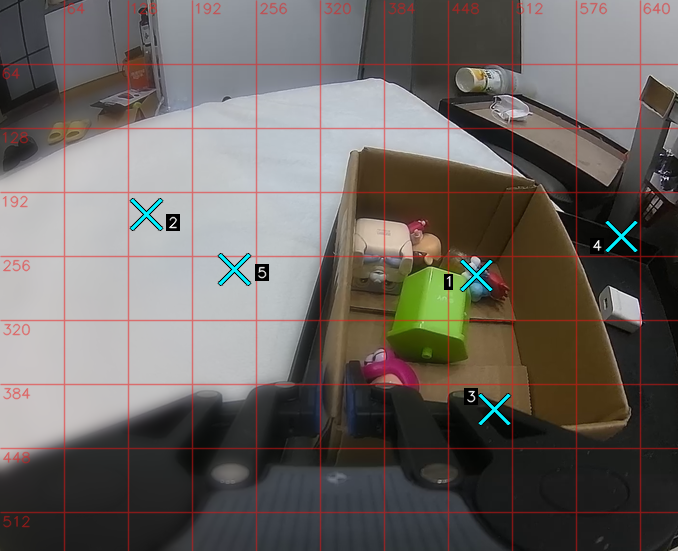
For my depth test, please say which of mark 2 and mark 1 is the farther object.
mark 2
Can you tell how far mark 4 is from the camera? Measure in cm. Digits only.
33.6
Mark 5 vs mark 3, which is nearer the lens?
mark 3
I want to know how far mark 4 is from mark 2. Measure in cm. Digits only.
56.0
